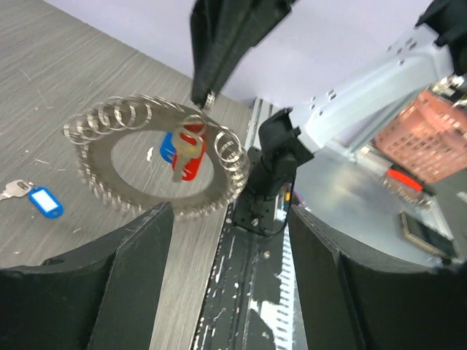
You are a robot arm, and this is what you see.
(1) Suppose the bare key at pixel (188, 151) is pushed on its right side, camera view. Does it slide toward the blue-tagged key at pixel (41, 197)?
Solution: Yes.
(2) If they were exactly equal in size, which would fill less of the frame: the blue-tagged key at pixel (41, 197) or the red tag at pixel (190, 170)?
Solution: The blue-tagged key.
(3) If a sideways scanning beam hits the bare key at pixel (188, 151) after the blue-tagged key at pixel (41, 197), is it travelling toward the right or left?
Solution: Right.
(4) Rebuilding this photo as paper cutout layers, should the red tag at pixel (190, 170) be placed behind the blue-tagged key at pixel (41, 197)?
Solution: No.
